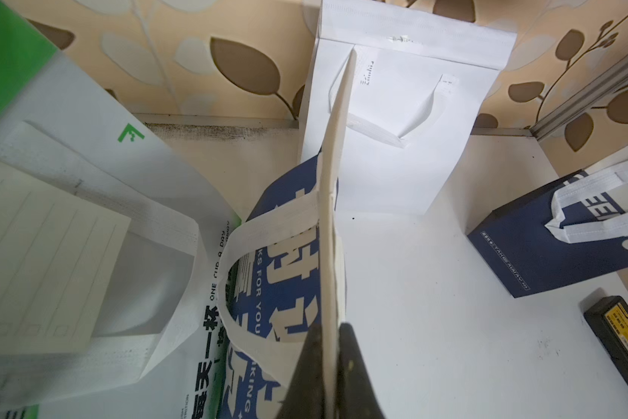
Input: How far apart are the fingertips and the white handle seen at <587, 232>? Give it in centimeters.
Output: 41.3
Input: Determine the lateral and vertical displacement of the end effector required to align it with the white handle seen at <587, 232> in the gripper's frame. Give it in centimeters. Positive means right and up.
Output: [33.8, -10.6]
